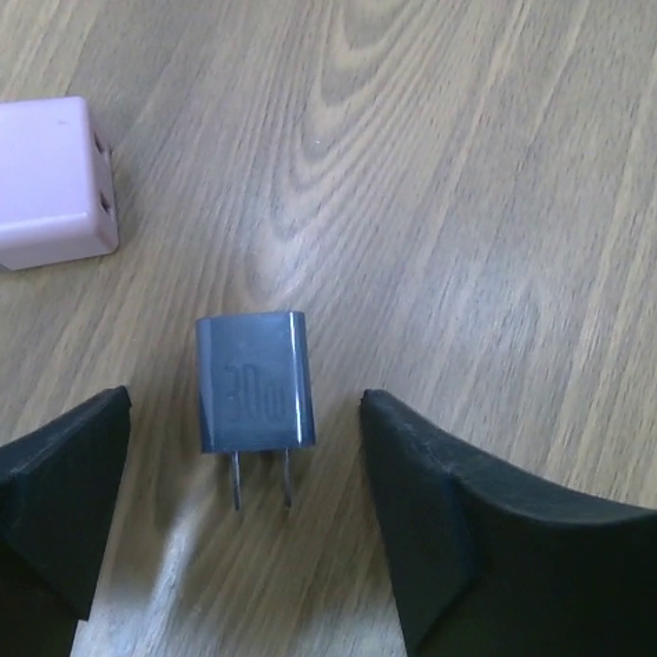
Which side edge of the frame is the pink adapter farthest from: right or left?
Right
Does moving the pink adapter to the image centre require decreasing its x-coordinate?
No
